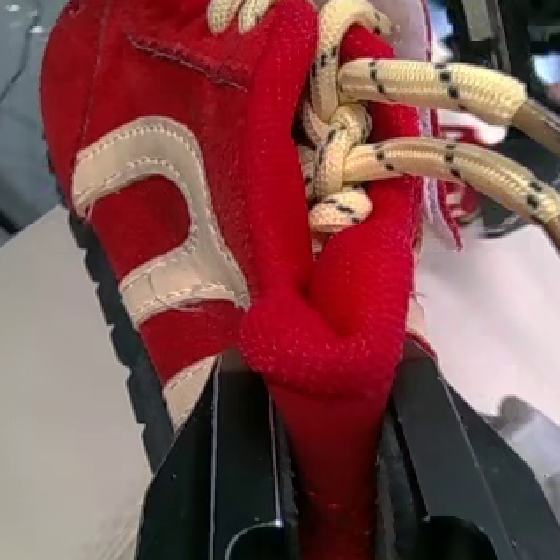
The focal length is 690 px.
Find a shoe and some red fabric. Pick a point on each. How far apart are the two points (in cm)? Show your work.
Shoe: at (256, 231), depth ≈ 7.9 cm
Red fabric: at (134, 53), depth ≈ 11.7 cm
Gap across the image ≈ 4.2 cm
Depth gap = 11.7 − 7.9 = 3.8 cm
Total distance = √(gap across the image² + depth gap²) = √(4.2² + 3.8²) = 5.7 cm
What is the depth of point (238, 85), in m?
0.08
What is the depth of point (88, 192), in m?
0.12
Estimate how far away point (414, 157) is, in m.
0.08
